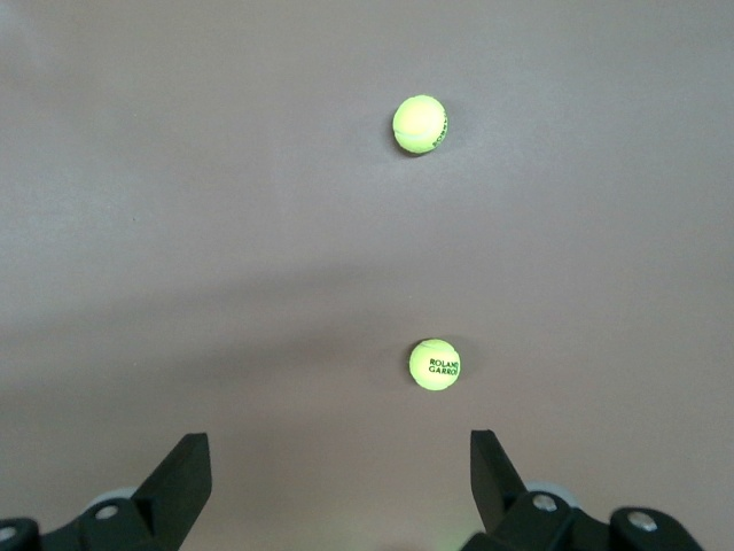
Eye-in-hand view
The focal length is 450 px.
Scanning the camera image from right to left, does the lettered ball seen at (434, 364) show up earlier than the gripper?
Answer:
yes
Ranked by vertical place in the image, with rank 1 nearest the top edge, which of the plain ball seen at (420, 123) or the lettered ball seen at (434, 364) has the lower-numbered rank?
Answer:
the plain ball
